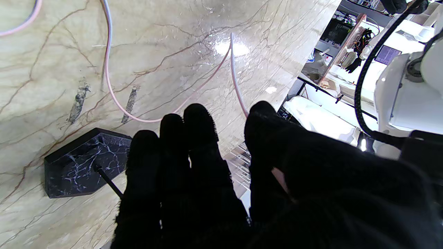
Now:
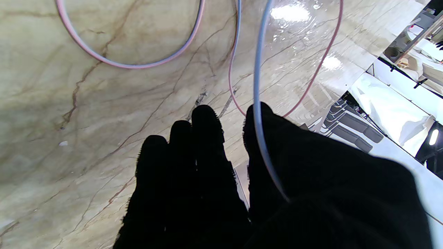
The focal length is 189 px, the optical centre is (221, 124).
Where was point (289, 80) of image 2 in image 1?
[205, 86]
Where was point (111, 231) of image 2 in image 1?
out of view
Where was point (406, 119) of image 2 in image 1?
[339, 132]
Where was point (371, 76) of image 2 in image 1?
[306, 99]
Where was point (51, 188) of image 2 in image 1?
out of view
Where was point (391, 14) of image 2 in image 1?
[293, 34]
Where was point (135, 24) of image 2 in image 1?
out of view
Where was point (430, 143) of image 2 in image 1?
[361, 150]
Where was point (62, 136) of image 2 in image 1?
out of view
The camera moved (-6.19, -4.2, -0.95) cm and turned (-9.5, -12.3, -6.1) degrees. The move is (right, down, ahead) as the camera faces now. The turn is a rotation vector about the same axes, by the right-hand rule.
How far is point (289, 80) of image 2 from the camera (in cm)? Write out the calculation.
In image 1: (205, 86)
Lens distortion: small
Without the rotation = (205, 86) rotated by (9.5, 12.3, 6.1) degrees = (252, 52)
Shift in x = 252 - 289 = -37 px
Pixels from centre = 252 - 221 = 31 px
Depth = (focal length * move right - pixels from centre * move ahead) / shift = (189 * (-6.19) - 31 * (-0.95)) / (-37) = (-1169.91 - (-29.45)) / (-37) = -1140.46 / (-37) = 30.8 cm
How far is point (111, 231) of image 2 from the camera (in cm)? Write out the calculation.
In image 1: out of view, so can't triangulate
Depth: about 31.1 cm
